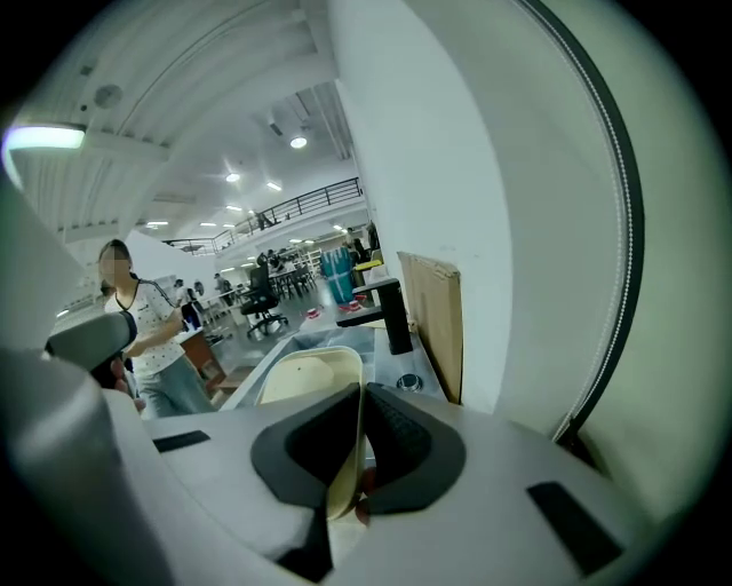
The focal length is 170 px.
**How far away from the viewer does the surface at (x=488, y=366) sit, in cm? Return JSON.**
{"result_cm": 15.9}

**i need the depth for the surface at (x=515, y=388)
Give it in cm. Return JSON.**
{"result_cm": 12.9}

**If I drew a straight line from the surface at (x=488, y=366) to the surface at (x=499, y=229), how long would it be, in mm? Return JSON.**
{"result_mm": 145}

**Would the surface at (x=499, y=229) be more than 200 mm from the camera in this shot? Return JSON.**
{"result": false}

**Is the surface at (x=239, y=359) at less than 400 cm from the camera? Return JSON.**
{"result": true}

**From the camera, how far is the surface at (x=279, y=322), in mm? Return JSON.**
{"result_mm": 2803}

